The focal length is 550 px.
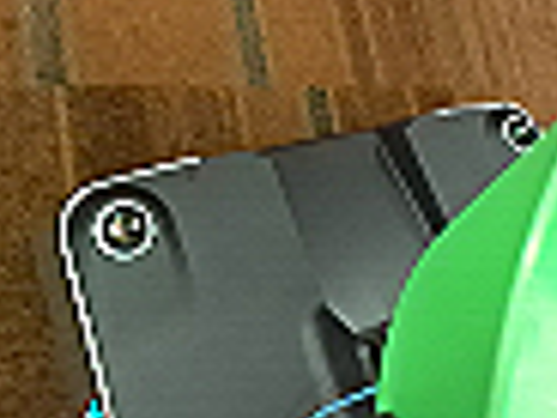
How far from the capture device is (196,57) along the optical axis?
2.994 ft

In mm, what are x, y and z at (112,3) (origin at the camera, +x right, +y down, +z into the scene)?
(-261, -326, 878)

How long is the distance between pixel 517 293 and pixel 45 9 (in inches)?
34.05

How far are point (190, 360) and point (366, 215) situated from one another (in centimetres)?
27.6

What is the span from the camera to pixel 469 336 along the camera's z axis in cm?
16.0

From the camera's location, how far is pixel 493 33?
3.948 feet

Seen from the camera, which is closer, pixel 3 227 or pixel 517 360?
pixel 517 360

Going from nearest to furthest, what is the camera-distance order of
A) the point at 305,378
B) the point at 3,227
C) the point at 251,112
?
the point at 305,378, the point at 3,227, the point at 251,112

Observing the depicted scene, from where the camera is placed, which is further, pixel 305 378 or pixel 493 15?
pixel 493 15

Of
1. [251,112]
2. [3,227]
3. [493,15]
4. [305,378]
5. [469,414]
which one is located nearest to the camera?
[469,414]

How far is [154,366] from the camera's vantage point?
467 millimetres

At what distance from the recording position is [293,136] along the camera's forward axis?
94.7cm

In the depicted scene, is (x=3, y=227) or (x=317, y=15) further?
(x=317, y=15)

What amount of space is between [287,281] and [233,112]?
1.499 feet

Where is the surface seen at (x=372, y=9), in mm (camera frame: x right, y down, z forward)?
(188, -400, 1082)

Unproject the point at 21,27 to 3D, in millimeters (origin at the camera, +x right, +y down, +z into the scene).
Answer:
(-372, -265, 816)

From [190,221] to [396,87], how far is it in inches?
26.53

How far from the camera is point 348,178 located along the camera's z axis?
0.661 meters

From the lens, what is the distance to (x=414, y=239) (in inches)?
25.79

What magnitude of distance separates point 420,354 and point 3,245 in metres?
0.685

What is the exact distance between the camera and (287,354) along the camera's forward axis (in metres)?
0.503

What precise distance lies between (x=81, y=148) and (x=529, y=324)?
2.413ft

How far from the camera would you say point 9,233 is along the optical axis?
74.3 cm
